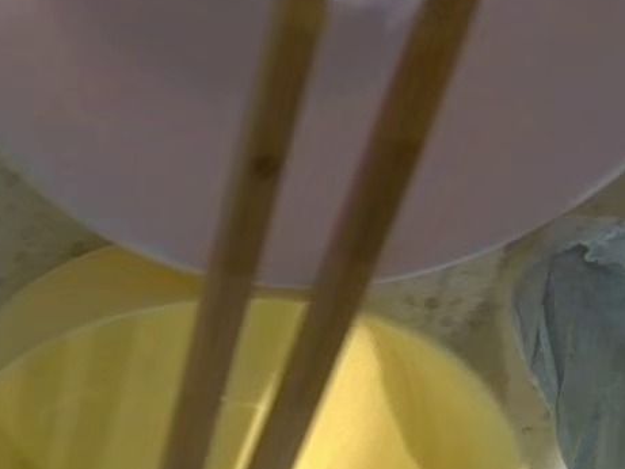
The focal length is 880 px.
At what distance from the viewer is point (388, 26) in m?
0.160

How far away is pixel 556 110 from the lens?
5.75 inches

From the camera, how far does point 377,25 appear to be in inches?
6.30

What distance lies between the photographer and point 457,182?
0.144 metres

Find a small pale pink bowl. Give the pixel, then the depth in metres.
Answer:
[366, 37], 0.160 metres

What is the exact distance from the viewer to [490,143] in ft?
0.480

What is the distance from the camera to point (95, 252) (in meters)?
0.166
